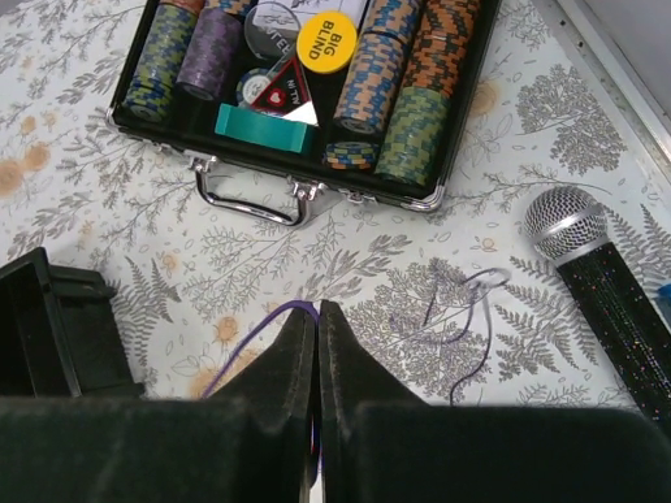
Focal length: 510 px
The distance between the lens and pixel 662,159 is 37.6 centimeters.
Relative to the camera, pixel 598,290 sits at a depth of 32.9 centimeters.
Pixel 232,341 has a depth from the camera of 42.1 centimeters.
